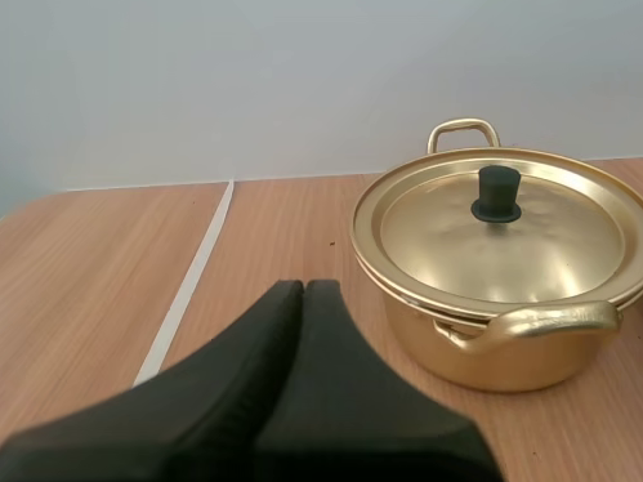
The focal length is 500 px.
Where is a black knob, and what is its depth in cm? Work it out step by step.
Pixel: (498, 196)
Edge pixels: (496, 165), (496, 222)
Size in pixels = 222 - 165 = 57 px
True size ≈ 3.2 cm
Depth = focal length × true size / size in pixels = 500 × 3.2 / 57 = 28.1 cm
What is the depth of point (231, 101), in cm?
47.6
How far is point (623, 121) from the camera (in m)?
0.481
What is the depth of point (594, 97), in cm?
46.9
